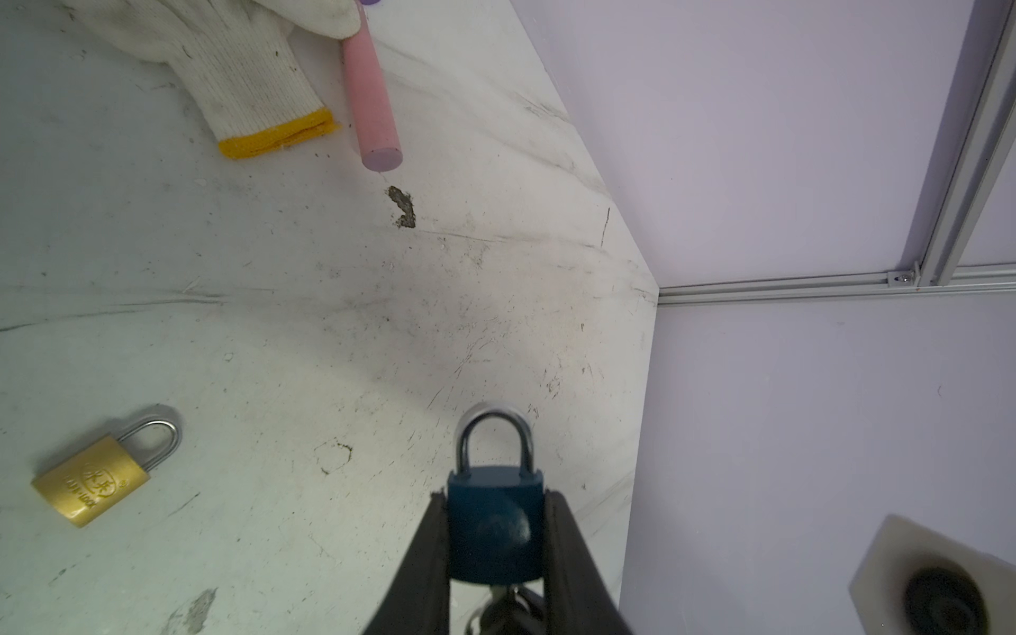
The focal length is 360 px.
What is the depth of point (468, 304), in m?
0.324
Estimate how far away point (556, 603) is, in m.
0.061
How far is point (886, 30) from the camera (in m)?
0.334
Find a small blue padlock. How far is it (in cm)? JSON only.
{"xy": [495, 495], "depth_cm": 8.6}
